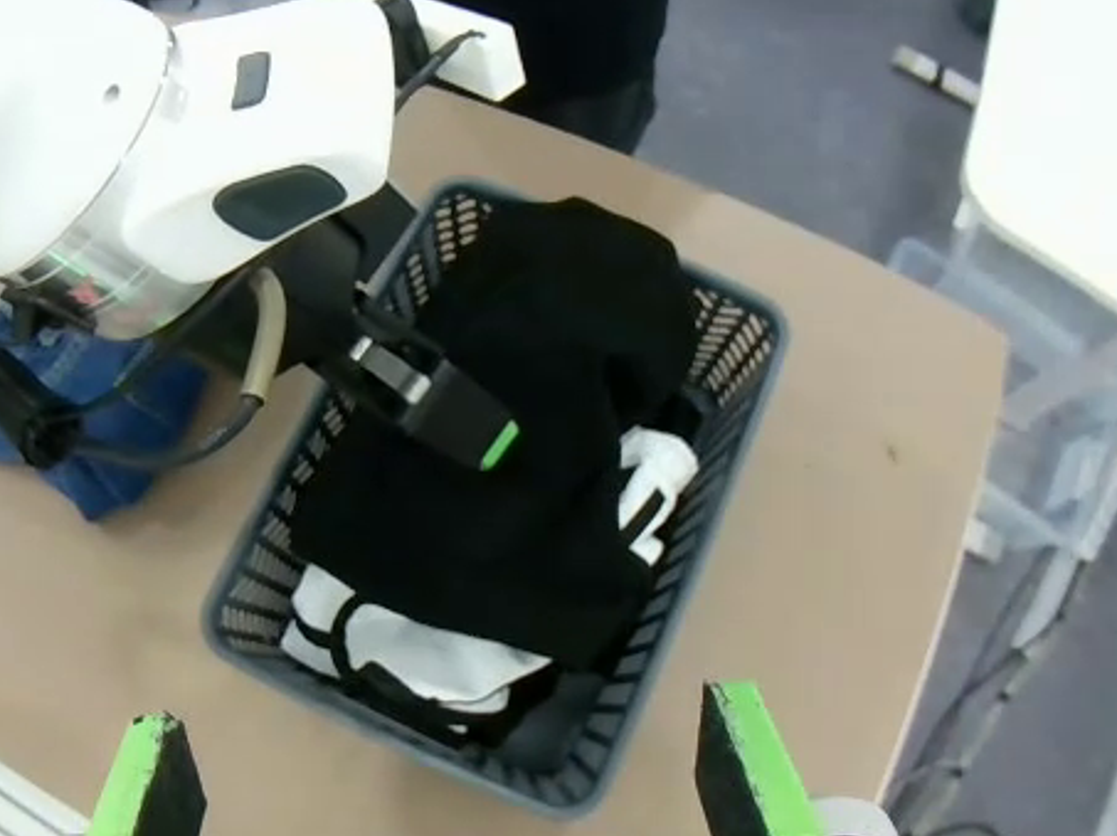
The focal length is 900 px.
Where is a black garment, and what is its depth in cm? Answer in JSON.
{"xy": [563, 309], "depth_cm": 40.1}
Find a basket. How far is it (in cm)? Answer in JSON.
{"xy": [738, 324], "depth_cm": 50.7}
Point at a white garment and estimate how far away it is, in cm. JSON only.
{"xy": [457, 669], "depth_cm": 44.1}
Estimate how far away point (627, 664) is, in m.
0.491
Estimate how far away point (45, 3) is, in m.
0.168
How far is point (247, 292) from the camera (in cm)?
25.9
